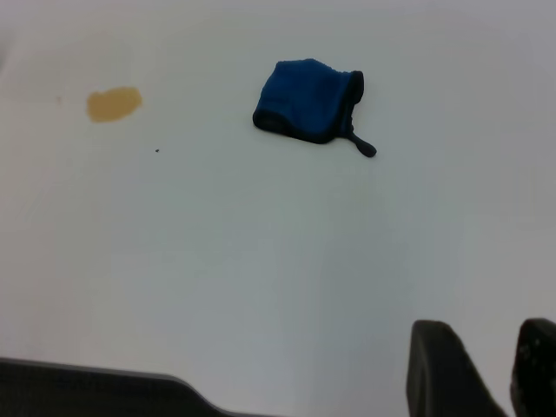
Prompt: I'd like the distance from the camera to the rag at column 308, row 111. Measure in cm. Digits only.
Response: 61.7

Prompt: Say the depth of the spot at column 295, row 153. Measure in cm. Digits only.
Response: 59.6

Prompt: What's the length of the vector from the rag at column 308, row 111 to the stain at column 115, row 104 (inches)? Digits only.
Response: 9.2

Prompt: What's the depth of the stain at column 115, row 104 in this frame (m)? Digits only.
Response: 0.638

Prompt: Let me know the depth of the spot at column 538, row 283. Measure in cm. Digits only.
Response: 50.7

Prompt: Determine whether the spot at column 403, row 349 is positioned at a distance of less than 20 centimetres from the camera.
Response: no

